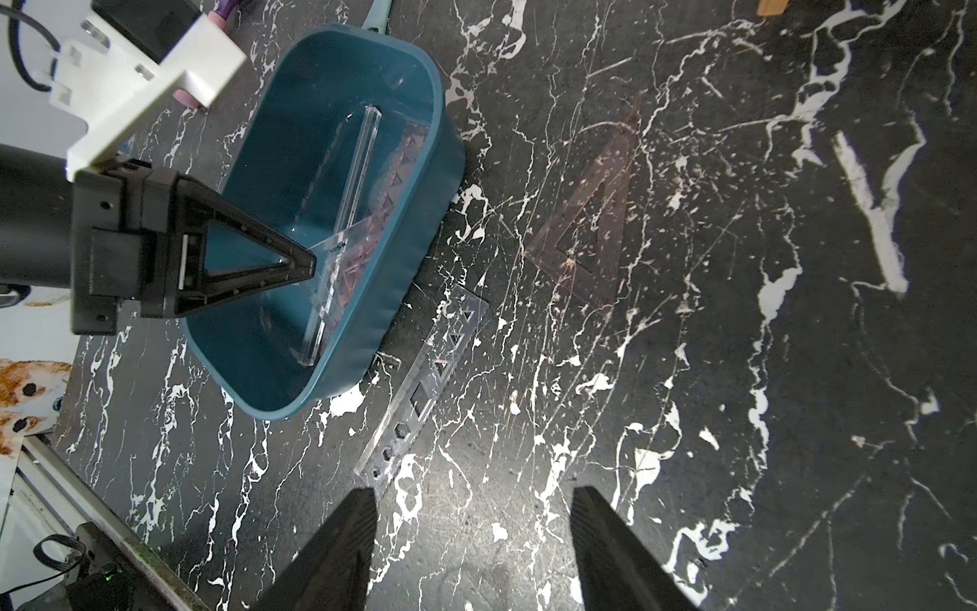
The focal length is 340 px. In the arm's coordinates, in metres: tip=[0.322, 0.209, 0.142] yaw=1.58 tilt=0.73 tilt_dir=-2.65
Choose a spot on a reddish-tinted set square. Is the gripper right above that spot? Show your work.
Reddish-tinted set square: pixel (586, 223)
Where the gripper would land: (563, 432)
Offset right in the picture ≈ 0.020 m
Offset up in the picture ≈ 0.126 m
Picture right, in the arm's axes = (cos(yaw), sin(yaw)) = (cos(1.58), sin(1.58)) = (-0.009, 1.000)
Picture up, in the arm's axes = (-sin(yaw), cos(yaw)) = (-1.000, -0.009)
Move = offset right · picture right + offset up · picture up = 0.020 · (-0.009, 1.000) + 0.126 · (-1.000, -0.009) = (-0.126, 0.019) m
Target = tip + move = (0.322, 0.209) + (-0.126, 0.019) = (0.196, 0.228) m
Distance to move = √((-0.126)² + 0.019²) = 0.127 m
Lined up (within 0.02 m)? 0.127 ≥ 0.02, so no
